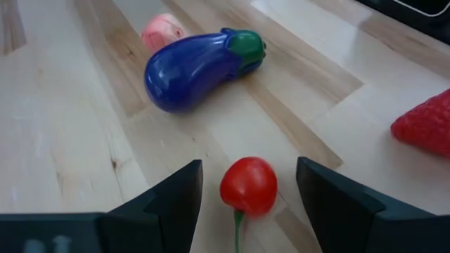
[request] Report fingertip-to-red cherry at column 249, row 184 range.
[reply] About 1.4 centimetres.
